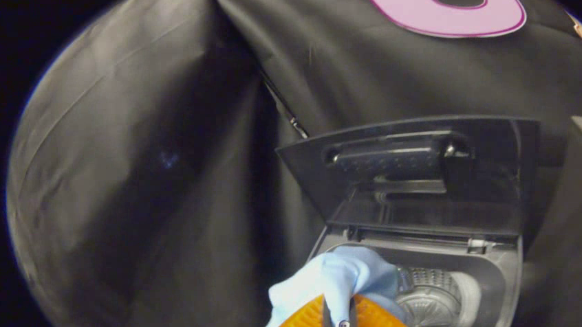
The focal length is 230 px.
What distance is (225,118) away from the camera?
0.463 metres

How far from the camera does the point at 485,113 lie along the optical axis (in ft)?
0.863

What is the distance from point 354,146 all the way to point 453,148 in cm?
9.9

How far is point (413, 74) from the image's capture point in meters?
0.313

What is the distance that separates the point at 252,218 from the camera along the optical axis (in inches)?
18.66

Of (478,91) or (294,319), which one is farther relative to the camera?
(478,91)

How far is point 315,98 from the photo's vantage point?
471 millimetres

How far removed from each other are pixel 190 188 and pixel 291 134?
0.284m

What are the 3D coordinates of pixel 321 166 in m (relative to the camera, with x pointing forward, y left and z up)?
(0.281, -0.038, -0.004)

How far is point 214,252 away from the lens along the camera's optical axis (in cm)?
39.5

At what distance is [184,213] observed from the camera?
1.266ft

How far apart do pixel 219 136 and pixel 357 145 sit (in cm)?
32.2

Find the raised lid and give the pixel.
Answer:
(419, 168)

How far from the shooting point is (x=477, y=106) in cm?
26.8

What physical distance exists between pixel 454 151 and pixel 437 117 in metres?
0.040

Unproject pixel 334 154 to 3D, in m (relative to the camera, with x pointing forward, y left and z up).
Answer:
(0.251, -0.048, 0.012)

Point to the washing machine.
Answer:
(501, 292)

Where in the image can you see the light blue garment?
[337,275]

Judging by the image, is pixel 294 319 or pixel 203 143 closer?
pixel 294 319

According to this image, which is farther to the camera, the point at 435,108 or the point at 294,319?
the point at 435,108
